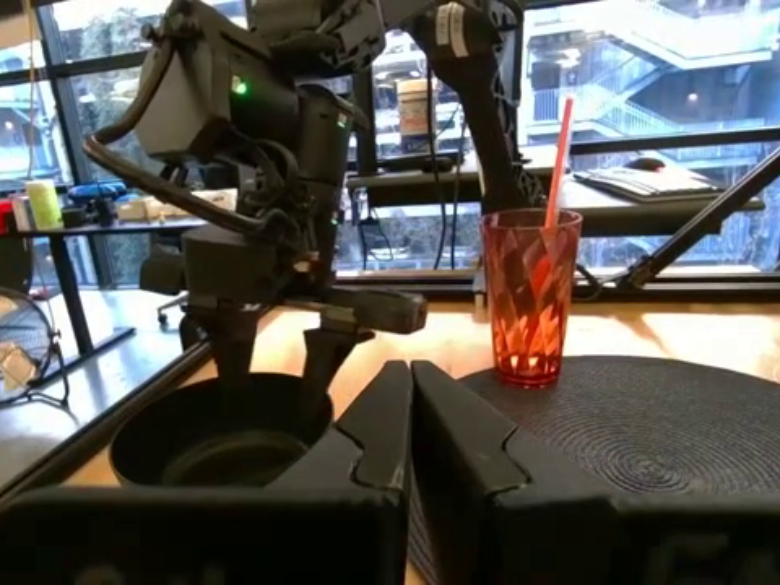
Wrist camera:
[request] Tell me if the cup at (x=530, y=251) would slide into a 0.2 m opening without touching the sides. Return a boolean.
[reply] True
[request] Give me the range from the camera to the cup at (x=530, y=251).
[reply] 463 mm
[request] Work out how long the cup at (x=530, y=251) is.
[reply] 176 mm
